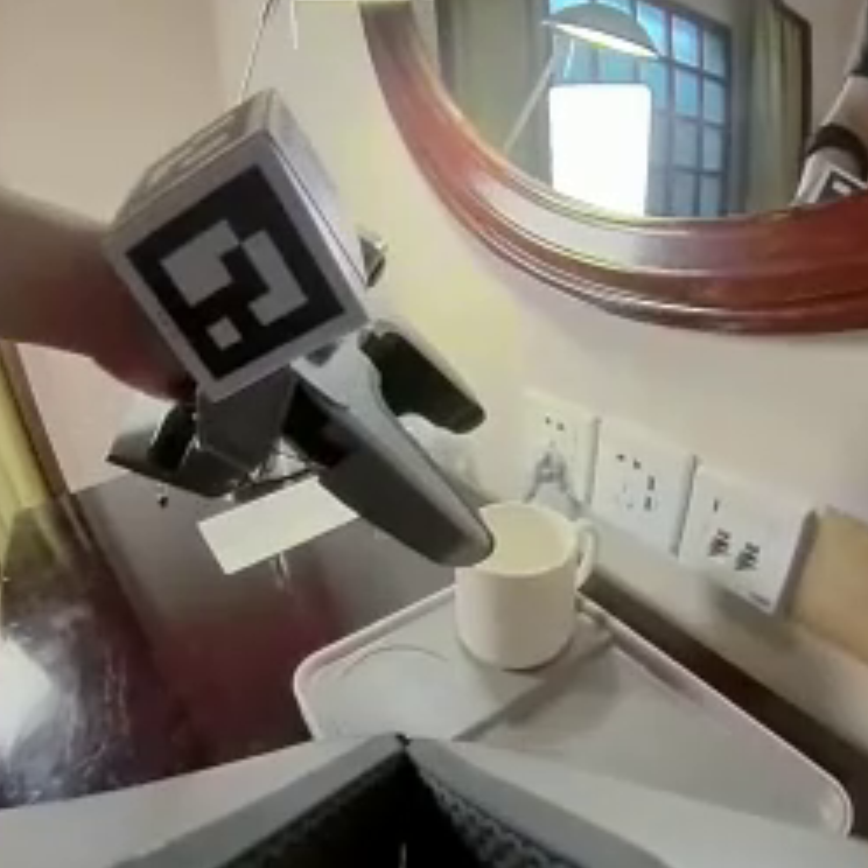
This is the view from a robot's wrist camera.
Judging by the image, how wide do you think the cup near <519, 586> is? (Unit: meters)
~0.083 m
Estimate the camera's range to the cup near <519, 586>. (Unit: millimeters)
~321 mm
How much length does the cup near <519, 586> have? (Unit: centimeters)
~11.6 cm
